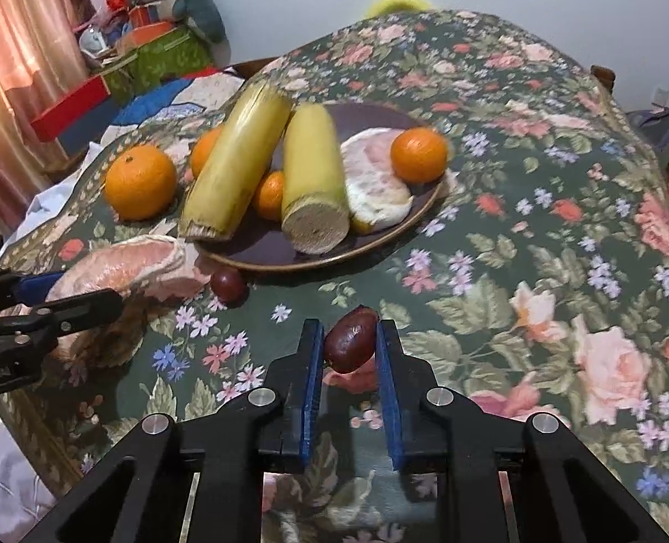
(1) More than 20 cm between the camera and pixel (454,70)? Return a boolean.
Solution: true
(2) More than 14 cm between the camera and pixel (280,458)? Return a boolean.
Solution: false
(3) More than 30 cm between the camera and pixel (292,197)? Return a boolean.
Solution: false
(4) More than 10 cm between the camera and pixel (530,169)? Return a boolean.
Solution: true
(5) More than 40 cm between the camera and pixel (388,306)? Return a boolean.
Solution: false
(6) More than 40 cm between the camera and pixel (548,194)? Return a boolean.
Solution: false
